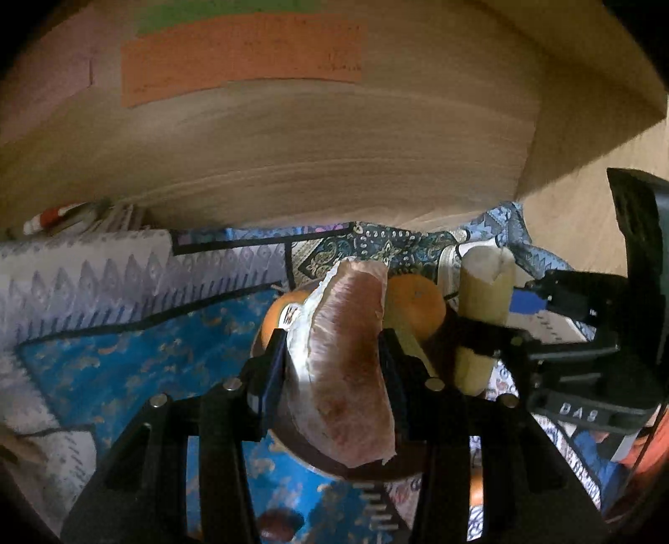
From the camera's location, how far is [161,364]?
6.31 inches

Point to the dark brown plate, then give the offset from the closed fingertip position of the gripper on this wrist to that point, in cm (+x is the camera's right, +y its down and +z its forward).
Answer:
(322,461), offset (-0.7, 9.0, 0.3)

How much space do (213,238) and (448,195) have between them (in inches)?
11.44

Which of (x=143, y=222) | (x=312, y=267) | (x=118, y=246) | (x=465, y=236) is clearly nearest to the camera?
(x=118, y=246)

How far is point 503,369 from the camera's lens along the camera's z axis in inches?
8.05

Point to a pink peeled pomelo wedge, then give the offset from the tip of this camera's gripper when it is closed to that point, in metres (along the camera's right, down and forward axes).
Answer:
[346,360], offset (0.005, 0.003, -0.026)

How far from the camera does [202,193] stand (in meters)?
0.205

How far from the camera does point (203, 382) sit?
0.577ft

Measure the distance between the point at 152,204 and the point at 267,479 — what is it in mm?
247

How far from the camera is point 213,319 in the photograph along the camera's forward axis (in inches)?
8.07

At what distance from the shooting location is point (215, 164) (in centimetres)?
19.2

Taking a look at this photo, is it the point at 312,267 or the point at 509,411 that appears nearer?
the point at 509,411

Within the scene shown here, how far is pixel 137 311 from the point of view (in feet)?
0.434

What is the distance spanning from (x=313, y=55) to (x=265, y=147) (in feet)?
0.303

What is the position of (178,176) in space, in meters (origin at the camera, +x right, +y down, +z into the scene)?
(-0.137, -0.082, 0.185)

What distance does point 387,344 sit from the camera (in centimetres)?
10.4

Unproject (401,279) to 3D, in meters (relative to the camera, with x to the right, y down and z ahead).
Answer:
(0.058, 0.007, 0.215)

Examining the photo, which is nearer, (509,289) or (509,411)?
(509,411)

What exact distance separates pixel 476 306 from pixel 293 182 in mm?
189
